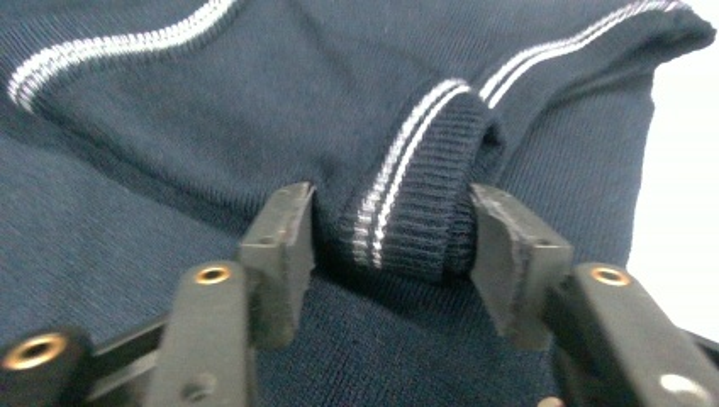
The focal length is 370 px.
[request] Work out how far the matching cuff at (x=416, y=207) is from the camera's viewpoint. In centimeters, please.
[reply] 9.0
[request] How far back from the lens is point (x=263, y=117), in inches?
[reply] 4.8
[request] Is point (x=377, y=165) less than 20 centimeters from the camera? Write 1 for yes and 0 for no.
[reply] 1
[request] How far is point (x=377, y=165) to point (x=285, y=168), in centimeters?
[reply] 2.9
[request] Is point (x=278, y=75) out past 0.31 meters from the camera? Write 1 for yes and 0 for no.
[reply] 0
